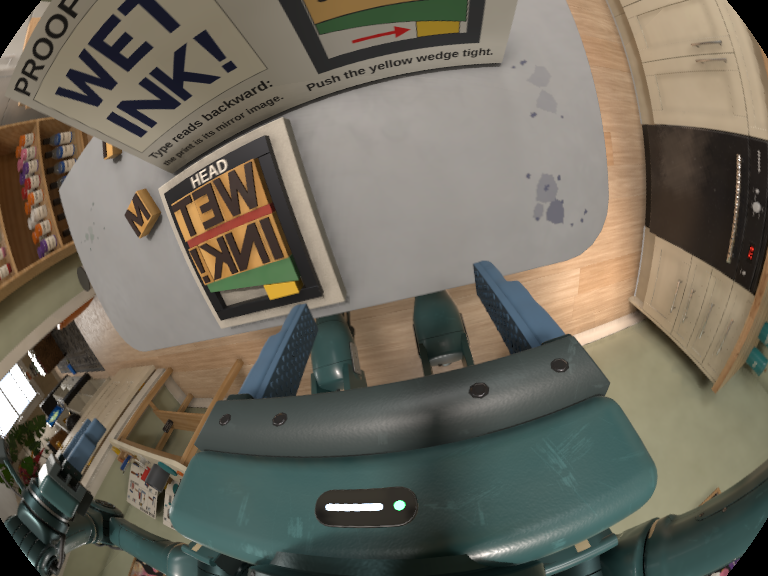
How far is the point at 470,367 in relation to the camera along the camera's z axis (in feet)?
0.203

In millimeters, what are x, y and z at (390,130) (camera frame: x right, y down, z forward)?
(7, -164, 248)

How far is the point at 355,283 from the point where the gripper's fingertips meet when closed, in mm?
182

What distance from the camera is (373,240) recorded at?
1.000ft

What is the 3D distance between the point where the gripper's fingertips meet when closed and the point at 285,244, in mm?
166

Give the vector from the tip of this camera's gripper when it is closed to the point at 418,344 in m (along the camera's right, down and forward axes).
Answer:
(0.068, 0.112, 0.398)

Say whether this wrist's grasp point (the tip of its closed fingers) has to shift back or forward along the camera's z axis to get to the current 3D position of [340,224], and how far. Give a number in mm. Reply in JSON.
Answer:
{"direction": "forward", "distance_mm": 144}

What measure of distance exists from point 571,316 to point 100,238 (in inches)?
77.52

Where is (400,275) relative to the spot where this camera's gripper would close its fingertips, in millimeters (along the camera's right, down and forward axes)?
(16, -21, 171)

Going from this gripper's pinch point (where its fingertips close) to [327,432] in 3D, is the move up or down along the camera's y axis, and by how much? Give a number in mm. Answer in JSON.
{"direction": "down", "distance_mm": 27}

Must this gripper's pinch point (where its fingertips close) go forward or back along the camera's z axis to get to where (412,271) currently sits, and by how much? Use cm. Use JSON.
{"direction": "forward", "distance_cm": 16.9}

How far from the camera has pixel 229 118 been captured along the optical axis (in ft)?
0.696

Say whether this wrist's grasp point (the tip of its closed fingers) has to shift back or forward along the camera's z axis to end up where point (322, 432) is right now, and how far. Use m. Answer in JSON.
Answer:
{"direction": "back", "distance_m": 0.097}

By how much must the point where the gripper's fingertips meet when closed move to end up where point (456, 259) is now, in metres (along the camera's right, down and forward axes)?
(0.082, -0.040, 0.160)

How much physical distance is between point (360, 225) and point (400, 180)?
67 millimetres

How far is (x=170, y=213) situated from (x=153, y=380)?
85.73 inches

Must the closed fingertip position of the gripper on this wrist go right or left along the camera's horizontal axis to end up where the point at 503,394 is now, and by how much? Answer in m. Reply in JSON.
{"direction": "right", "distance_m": 0.022}

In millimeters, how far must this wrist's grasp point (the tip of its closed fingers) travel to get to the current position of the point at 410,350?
1344

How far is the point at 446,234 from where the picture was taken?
29.9 centimetres

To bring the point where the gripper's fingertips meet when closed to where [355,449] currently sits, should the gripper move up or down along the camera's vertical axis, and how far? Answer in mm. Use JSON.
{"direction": "down", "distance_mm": 28}
